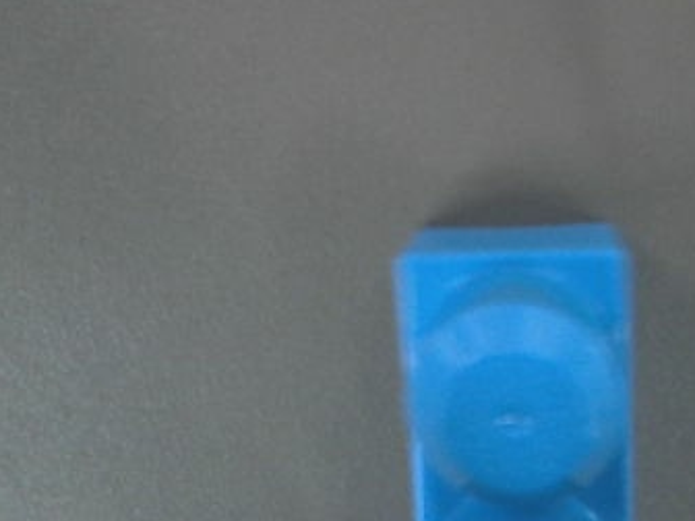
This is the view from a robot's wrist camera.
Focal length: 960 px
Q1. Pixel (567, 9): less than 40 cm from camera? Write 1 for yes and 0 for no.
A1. 1

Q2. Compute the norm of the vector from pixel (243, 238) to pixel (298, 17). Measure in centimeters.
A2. 3.7 cm

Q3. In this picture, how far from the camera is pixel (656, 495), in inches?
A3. 6.2 in

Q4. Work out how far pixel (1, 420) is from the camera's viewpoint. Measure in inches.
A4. 6.9 in

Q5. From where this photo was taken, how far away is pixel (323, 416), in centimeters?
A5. 16.5 cm

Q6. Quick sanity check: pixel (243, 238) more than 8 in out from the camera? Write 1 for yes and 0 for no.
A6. 0

